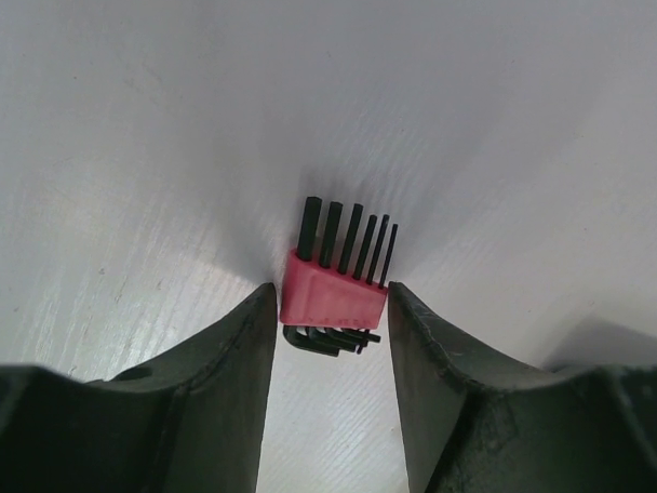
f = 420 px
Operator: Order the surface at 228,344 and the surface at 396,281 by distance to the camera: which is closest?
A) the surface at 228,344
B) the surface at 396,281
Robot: A) the surface at 228,344
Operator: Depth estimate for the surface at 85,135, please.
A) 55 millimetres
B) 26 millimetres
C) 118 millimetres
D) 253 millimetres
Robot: C) 118 millimetres
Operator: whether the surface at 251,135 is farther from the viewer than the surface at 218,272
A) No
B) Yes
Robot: A) No
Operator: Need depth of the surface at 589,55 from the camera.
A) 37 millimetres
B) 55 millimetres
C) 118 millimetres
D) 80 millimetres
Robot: C) 118 millimetres
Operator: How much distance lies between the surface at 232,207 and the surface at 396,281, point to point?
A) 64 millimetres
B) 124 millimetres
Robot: A) 64 millimetres
